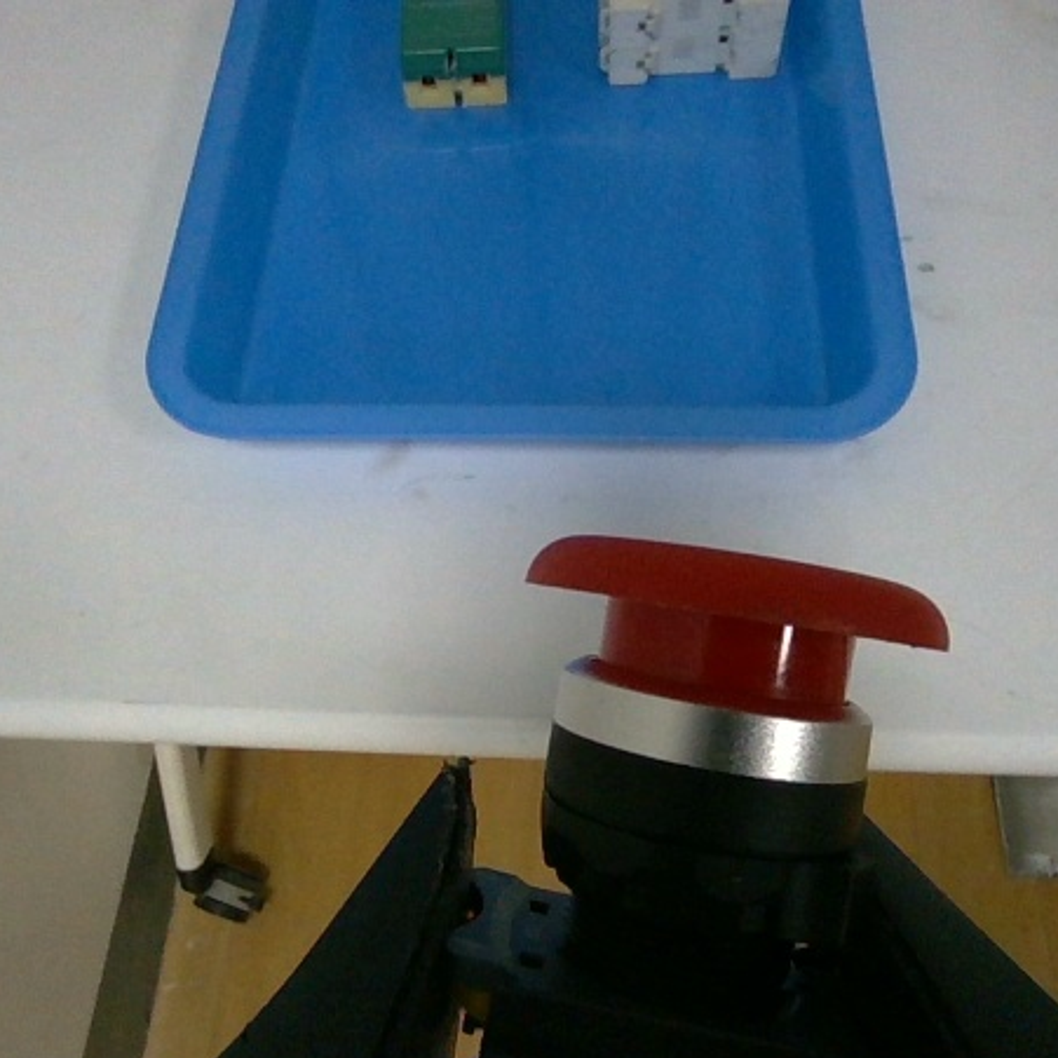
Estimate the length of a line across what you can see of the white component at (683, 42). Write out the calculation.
Actual size: about 7.6 cm
Edge pixels: (601, 42), (780, 42)
Apparent size = 780 - 601 = 179 px
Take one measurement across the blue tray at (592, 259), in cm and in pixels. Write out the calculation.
Actual size: about 26.4 cm
Edge pixels: (181, 221), (894, 221)
Apparent size = 894 - 181 = 713 px
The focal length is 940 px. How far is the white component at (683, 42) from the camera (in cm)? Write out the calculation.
Depth = focal length * actual size / apparent size = 940 * 7.6 / 179 = 39.9 cm
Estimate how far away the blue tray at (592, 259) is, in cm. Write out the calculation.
Depth = focal length * actual size / apparent size = 940 * 26.4 / 713 = 34.8 cm
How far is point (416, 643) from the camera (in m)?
0.317
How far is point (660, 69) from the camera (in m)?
0.411
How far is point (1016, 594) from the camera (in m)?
0.314
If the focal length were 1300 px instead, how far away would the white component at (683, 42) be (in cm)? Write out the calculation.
Depth = focal length * actual size / apparent size = 1300 * 7.6 / 179 = 55.2 cm
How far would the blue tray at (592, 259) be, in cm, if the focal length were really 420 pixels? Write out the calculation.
Depth = focal length * actual size / apparent size = 420 * 26.4 / 713 = 15.6 cm
